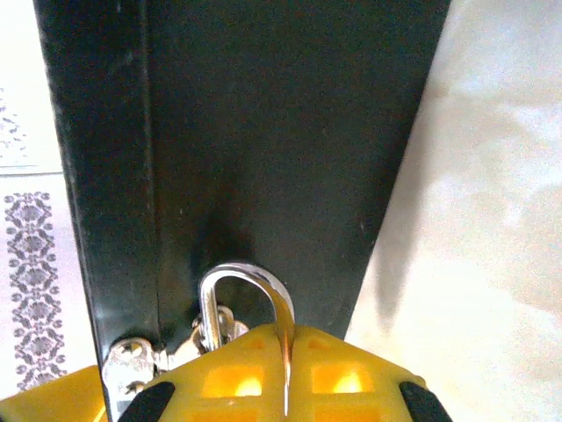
How much extra depth does pixel x=376, y=347 have over pixel x=532, y=348?
A. 2 in
B. 3 in
A.
Can you measure pixel x=532, y=348 to pixel x=376, y=347?
A. 1 in
B. 2 in
B.
what depth is pixel x=303, y=137 at
A. 5 in
B. 9 in
C. 2 in
D. 3 in
D.
What's the depth to pixel x=460, y=367?
A. 2 in
B. 4 in
B.
distance camera pixel x=320, y=200
A. 4 in
B. 1 in
C. 2 in
A.
Determine the distance from pixel x=460, y=367 to pixel x=303, y=137.
A. 3 in
B. 6 in
A.
Find the depth of pixel x=133, y=292.
A. 14 in
B. 32 in
C. 7 in
D. 3 in
D.
What's the camera depth reading for pixel x=253, y=107?
A. 4 in
B. 3 in
B.
